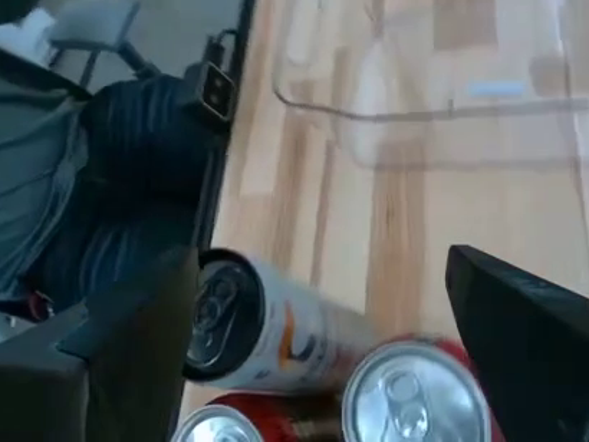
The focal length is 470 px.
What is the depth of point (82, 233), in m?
0.537
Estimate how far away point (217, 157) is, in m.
0.443
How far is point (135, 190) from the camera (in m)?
0.540
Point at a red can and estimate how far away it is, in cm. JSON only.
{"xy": [246, 418], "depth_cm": 20.0}
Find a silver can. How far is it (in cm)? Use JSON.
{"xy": [414, 399], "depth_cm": 17.3}
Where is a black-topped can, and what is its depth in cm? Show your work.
Pixel: (280, 342)
Opposite edges: (275, 392), (290, 281)
Apparent size = sqrt((290 - 275)^2 + (392 - 281)^2) = 112 px
Real size: about 4.8 cm
Depth = focal length * real size / apparent size = 470 * 4.8 / 112 = 20.1 cm
